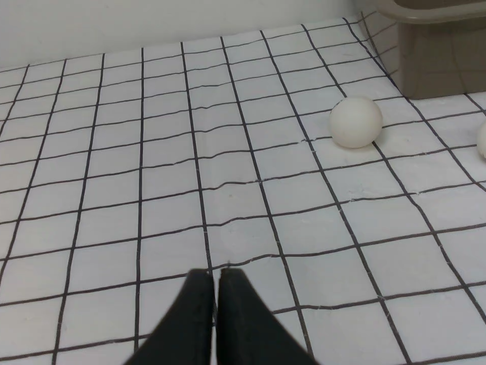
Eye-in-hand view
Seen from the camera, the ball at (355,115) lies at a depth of 34 cm.
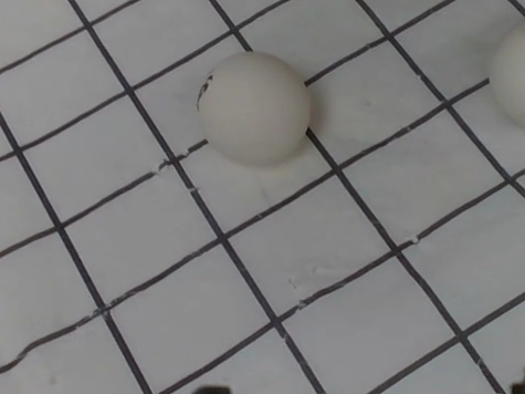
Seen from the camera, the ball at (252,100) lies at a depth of 34 cm.
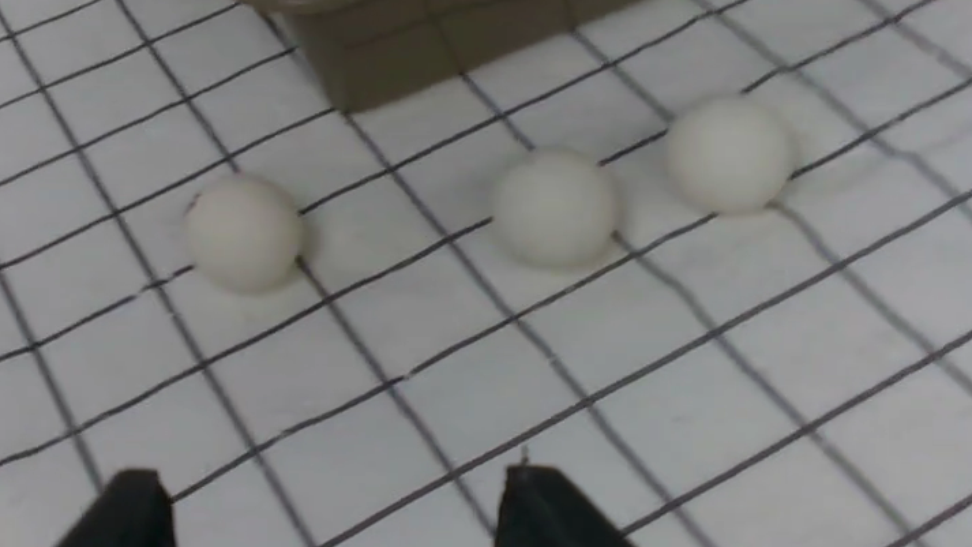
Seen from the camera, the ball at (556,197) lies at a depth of 39 cm.
